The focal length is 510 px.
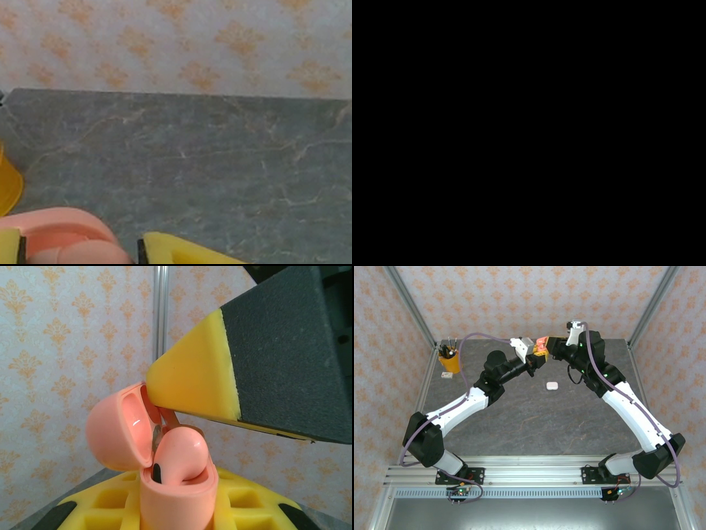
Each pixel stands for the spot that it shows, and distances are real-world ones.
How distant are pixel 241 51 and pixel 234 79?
0.174 ft

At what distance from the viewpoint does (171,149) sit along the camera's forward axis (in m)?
0.665

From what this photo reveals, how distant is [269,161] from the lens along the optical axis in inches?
23.94

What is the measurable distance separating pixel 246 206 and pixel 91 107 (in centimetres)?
30.1

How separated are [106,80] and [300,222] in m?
0.355

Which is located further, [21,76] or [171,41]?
[21,76]

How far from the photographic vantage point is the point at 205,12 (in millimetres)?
593

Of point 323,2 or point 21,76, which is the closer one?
point 323,2

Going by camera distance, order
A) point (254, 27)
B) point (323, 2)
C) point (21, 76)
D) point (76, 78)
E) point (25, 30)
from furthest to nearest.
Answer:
point (21, 76), point (76, 78), point (25, 30), point (254, 27), point (323, 2)

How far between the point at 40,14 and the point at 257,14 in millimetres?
309

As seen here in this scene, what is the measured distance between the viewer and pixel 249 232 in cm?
56.0

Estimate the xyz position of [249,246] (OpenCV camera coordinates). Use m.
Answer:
(0.071, 0.114, 0.549)

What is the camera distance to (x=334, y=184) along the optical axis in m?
0.564

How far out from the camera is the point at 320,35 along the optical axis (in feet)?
1.868

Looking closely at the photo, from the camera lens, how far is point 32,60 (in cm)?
79.3

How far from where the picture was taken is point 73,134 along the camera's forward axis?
74.4 cm

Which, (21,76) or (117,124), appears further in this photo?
(21,76)

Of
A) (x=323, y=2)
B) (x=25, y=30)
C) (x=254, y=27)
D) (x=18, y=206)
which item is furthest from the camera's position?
(x=25, y=30)

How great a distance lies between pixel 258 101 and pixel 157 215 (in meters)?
0.196

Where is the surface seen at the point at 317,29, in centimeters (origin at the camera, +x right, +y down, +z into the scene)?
(14.9, -11.1, 56.3)

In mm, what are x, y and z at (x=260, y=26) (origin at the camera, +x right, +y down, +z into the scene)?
(95, -120, 585)

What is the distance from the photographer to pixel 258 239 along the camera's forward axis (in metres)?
0.551

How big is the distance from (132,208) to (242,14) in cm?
26.1
